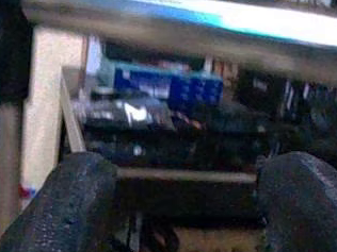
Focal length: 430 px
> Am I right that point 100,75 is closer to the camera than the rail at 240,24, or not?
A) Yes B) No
B
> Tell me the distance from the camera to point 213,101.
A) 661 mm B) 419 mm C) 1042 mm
C
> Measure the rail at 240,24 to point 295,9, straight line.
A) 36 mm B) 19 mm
B
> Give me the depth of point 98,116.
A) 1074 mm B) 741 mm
B
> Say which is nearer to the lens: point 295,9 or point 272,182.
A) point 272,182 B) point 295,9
A
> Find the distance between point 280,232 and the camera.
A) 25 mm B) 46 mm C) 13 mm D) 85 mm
D
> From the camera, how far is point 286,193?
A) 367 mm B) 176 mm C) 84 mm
C
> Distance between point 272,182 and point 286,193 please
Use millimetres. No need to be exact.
6 mm.
